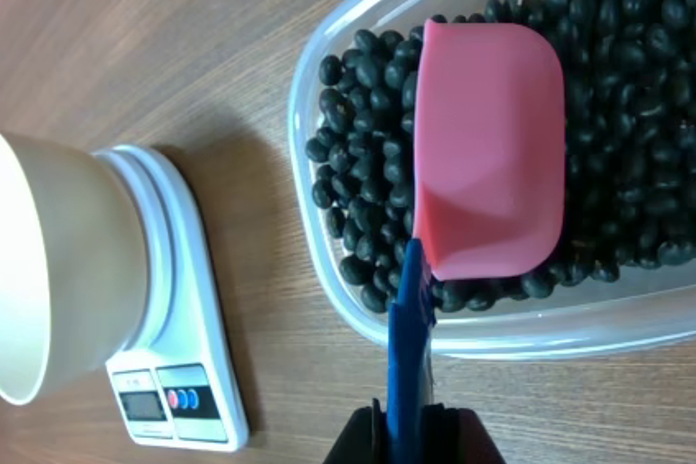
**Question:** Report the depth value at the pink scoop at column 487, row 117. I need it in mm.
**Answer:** roughly 129 millimetres

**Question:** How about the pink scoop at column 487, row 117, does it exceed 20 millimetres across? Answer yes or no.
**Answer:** yes

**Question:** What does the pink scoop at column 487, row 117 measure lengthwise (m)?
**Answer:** roughly 0.065 metres

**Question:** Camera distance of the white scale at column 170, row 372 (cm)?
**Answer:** roughly 36.4 centimetres

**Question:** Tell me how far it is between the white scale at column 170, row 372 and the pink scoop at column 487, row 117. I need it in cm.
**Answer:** roughly 32.4 centimetres

